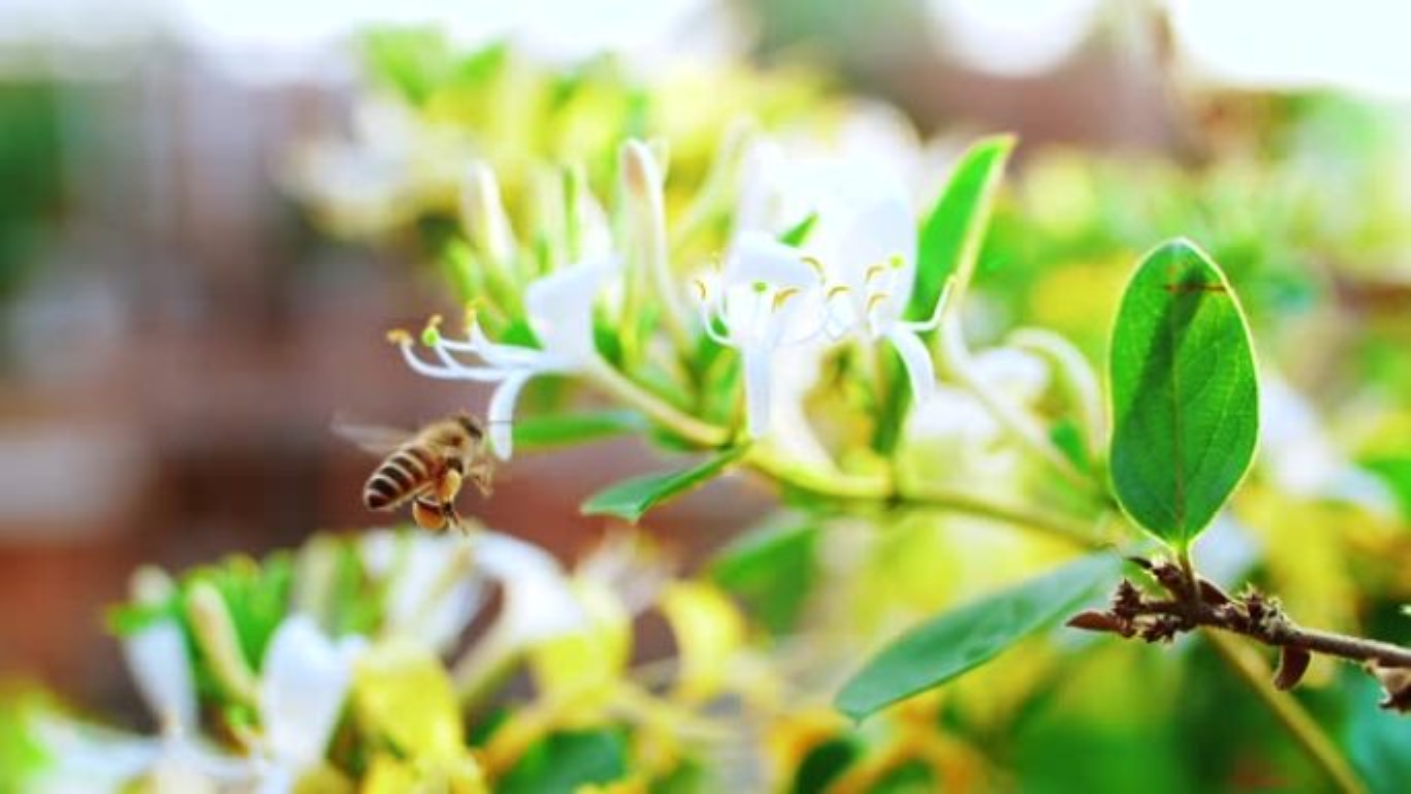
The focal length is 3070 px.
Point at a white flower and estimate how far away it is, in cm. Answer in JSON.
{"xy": [850, 244], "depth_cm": 30.3}
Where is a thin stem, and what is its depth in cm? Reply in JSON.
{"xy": [832, 479], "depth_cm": 32.8}
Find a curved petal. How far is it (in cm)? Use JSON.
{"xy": [304, 689], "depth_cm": 33.0}
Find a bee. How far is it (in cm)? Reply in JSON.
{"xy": [425, 467], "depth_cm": 32.8}
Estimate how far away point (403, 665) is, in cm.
33.6
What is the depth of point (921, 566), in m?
0.420
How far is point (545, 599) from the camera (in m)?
0.362
